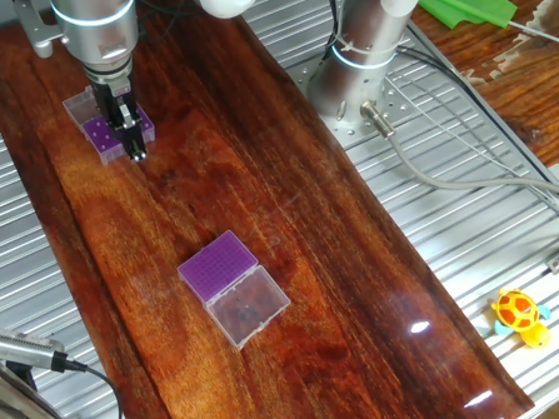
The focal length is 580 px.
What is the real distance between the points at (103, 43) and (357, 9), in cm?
49.0
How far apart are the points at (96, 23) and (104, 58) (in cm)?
6.0
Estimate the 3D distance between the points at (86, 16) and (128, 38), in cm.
7.4
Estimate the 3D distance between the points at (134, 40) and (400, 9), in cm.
47.5
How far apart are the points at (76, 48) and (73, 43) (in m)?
0.008
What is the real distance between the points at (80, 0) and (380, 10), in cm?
53.4
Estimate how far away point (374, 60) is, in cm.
106.3
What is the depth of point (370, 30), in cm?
99.9
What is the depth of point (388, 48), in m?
1.04
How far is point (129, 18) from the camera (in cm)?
71.7
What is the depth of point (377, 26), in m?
0.99
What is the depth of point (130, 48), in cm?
74.6
